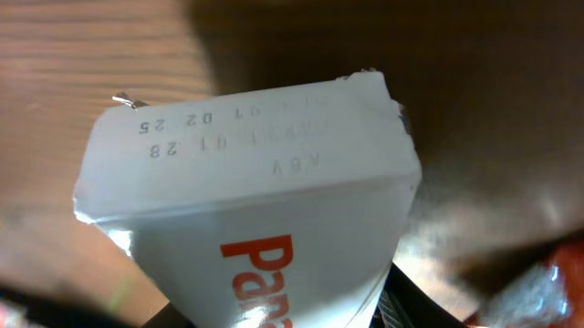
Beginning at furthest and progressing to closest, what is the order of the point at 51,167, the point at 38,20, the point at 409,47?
the point at 51,167 > the point at 38,20 > the point at 409,47

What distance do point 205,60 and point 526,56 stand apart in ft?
0.204

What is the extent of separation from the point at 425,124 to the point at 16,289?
0.504 metres

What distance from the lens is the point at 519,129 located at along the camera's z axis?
2.22 inches

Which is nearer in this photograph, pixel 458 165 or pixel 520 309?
pixel 458 165

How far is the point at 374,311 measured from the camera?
6.6 centimetres

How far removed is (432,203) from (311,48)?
0.159 ft

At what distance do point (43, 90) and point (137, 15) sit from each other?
55 millimetres

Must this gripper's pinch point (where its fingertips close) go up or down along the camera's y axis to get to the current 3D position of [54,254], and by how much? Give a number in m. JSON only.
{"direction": "down", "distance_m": 0.033}

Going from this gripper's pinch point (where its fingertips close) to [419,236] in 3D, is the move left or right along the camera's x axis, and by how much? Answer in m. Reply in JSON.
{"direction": "right", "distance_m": 0.037}

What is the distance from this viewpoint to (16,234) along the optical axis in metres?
0.213

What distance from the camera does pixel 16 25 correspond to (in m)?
0.080

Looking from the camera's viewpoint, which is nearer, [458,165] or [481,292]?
[458,165]

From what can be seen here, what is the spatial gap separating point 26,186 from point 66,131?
7.4 centimetres

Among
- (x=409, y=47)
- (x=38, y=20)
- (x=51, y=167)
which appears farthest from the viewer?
(x=51, y=167)

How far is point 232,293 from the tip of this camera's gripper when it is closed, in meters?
0.040

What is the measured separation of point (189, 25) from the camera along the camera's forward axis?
0.209 feet

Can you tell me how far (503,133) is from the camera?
5.8 centimetres

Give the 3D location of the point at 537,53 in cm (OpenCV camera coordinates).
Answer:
(4.0, -1.8, 4.8)

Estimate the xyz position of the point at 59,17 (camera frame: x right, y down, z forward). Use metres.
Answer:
(-0.058, -0.036, 0.074)

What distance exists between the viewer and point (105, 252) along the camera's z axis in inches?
7.00

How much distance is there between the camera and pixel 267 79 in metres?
0.067

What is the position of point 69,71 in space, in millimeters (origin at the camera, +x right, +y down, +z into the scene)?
(-64, -27, 85)

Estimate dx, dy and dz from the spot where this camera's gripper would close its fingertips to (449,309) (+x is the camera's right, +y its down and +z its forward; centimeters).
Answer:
(5.7, 1.7, 0.9)

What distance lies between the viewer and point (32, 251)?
229 millimetres

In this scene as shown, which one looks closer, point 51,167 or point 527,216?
point 527,216

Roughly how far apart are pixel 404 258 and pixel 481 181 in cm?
3.7
